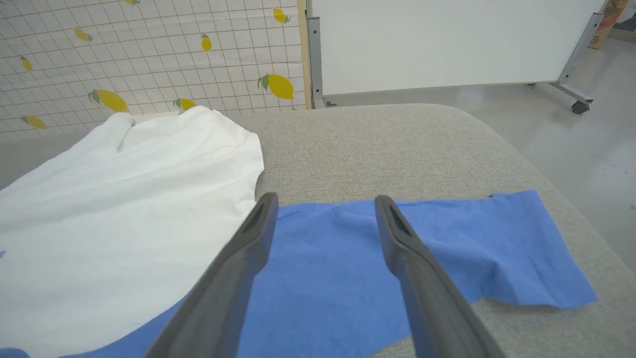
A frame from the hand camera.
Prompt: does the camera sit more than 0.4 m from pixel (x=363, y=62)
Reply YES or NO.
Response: YES

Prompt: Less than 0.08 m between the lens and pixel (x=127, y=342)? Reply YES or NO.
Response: NO

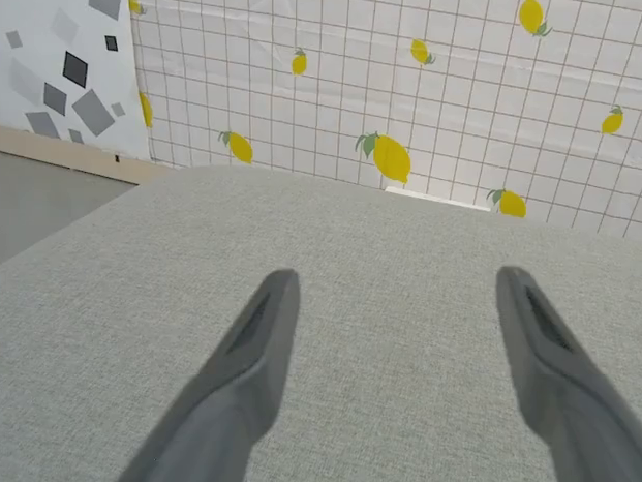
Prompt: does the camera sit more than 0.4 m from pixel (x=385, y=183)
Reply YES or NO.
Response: YES

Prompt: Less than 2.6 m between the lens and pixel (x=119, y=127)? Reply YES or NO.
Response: YES

